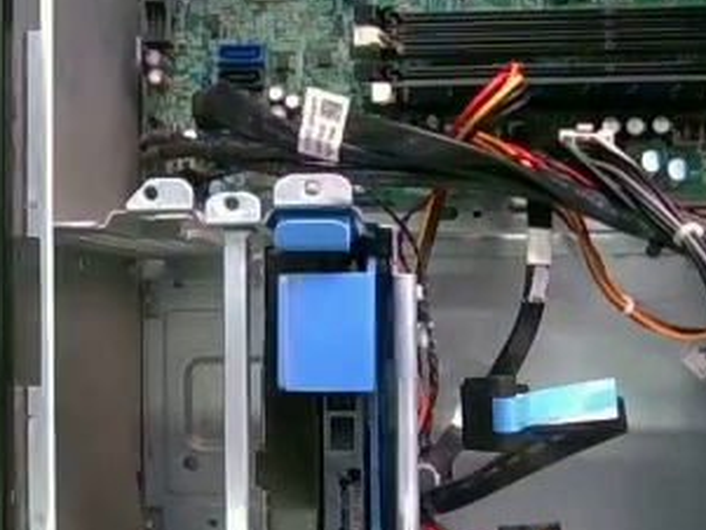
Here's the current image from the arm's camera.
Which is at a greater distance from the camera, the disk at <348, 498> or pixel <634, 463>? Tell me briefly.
Farther: pixel <634, 463>
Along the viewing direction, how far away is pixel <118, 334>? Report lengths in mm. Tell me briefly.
Estimated at 326 mm.
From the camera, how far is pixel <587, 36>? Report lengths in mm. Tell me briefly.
Roughly 338 mm.
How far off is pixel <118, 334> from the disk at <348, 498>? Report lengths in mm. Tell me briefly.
It comes to 145 mm.
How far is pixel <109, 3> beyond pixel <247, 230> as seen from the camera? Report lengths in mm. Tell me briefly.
Estimated 108 mm.
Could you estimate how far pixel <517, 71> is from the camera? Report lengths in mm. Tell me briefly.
I'd say 285 mm.
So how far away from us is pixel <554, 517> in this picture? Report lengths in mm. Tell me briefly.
Roughly 355 mm.
